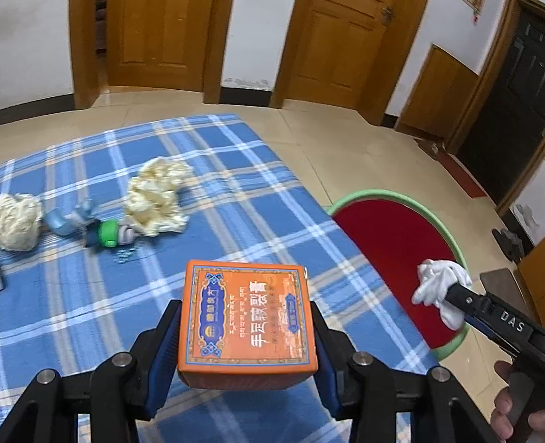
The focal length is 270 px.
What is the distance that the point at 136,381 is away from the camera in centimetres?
6.1

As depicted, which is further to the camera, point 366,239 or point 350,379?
point 366,239

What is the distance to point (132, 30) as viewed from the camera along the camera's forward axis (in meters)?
1.37

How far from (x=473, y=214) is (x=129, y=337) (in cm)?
210.5

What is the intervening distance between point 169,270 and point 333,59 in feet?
6.99

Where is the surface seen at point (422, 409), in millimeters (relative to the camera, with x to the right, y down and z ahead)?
(46, 54, 57)

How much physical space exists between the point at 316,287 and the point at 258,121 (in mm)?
1523

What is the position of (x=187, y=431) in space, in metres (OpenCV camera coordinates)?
(-0.048, 0.126, 0.123)

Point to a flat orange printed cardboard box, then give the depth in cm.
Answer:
(246, 321), 8.8 cm

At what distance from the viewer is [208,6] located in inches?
50.65

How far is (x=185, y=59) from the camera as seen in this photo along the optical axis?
1.57 m

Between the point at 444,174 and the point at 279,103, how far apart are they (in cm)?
138.7

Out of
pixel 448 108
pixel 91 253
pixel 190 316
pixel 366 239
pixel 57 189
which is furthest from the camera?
pixel 448 108

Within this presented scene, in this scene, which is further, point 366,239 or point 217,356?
point 366,239

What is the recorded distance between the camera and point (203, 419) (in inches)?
5.16

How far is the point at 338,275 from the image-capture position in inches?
9.10

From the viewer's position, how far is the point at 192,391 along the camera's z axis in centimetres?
14.2

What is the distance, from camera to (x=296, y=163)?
1.36 meters
